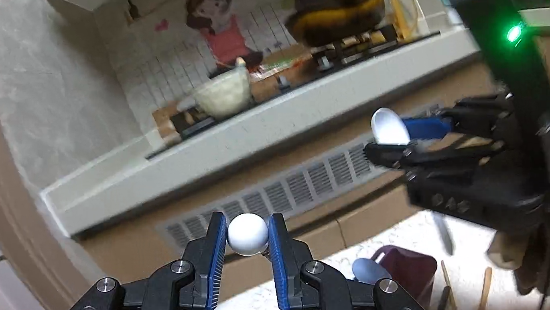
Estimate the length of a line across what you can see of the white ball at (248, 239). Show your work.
Real size ≈ 2.1 cm
Edge pixels: (248, 212), (248, 256)
Apparent size = 256 − 212 = 44 px
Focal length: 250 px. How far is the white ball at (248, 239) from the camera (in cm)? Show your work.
Distance from the camera = focal length × real size / apparent size = 250 × 2.1 / 44 = 11.9 cm
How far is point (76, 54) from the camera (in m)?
0.631
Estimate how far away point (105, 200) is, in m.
0.369
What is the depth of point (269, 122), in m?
0.340
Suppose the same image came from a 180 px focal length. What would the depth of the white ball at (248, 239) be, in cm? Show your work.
Distance from the camera = focal length × real size / apparent size = 180 × 2.1 / 44 = 8.6 cm
